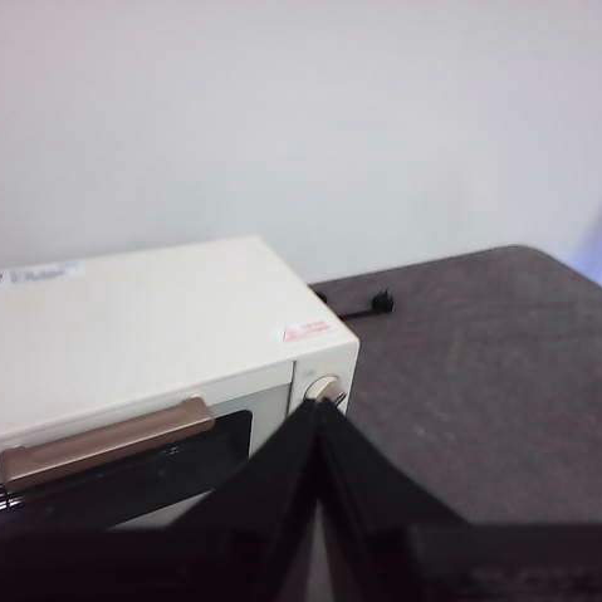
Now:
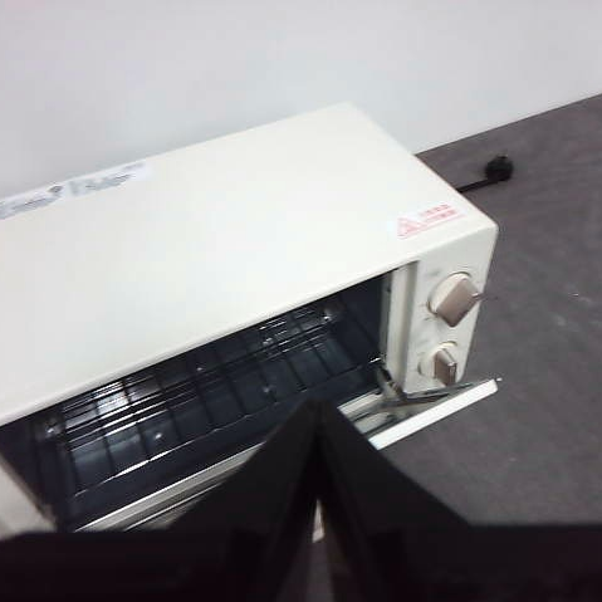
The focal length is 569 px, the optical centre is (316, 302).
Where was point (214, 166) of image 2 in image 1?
[139, 272]
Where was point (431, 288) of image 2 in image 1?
[307, 385]
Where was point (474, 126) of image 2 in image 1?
[366, 266]
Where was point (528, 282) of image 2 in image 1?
[398, 397]
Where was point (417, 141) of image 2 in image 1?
[317, 273]
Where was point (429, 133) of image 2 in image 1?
[325, 268]
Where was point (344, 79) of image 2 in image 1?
[259, 216]
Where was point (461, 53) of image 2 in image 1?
[356, 208]
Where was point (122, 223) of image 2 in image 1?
[53, 309]
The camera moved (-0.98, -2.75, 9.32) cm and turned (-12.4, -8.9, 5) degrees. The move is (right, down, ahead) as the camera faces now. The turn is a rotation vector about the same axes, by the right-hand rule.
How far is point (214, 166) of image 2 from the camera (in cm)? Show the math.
Same point in image 1: (139, 272)
Lens distortion: small
With the camera's turn undone = (139, 272) rotated by (12.4, 8.9, -5) degrees = (221, 160)
Shift in x = 221 − 214 = 7 px, too small to triangulate
Depth ≈ 44.0 cm
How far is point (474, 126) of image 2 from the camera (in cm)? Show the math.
Same point in image 1: (366, 266)
Lens distortion: small
With the camera's turn undone = (366, 266) rotated by (12.4, 8.9, -5) degrees = (452, 127)
Shift in x = 452 − 474 = -22 px
Pixels from centre = 452 − 316 = 136 px
Depth = (focal length × move right − pixels from centre × move ahead) ÷ shift = (569 × (-0.98) − 136 × 9.32) ÷ (-22) = (-557.62 − 1267.52) ÷ (-22) = -1825.14 ÷ (-22) = 83.0 cm
